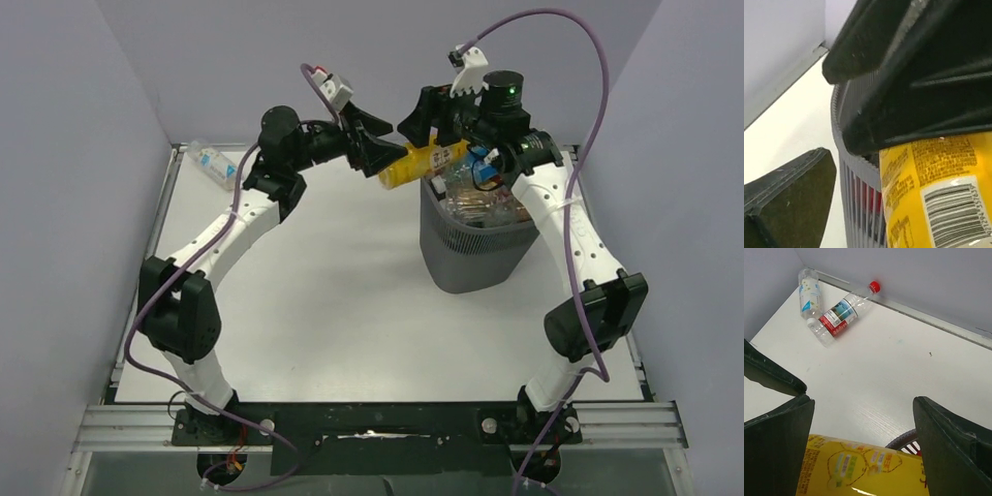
Find the depth of the yellow bottle at <954, 235>. Answer in a sentence.
=> In this image, the depth of the yellow bottle at <954, 235> is roughly 132 millimetres.
Which is farther from the spot the photo was taken from, the spot at <808, 182> or the spot at <856, 179>? Answer in a sentence.
=> Checking the spot at <808, 182> against the spot at <856, 179>, the farther from the camera turns out to be the spot at <856, 179>.
Can you tell how far the spot at <791, 236> is from the camera? Answer in a sentence.
=> From the lens, the spot at <791, 236> is about 115 millimetres away.
Any idea how far the yellow bottle at <954, 235> is from the spot at <776, 141>? Answer in a sentence.
=> distance from the yellow bottle at <954, 235> to the spot at <776, 141> is roughly 551 millimetres
Would the spot at <776, 141> be farther from the viewpoint than the spot at <819, 166>? True or false?
=> true
i need the depth for the spot at <915, 120>
Answer in a sentence.
=> In camera coordinates, the spot at <915, 120> has a depth of 155 millimetres.
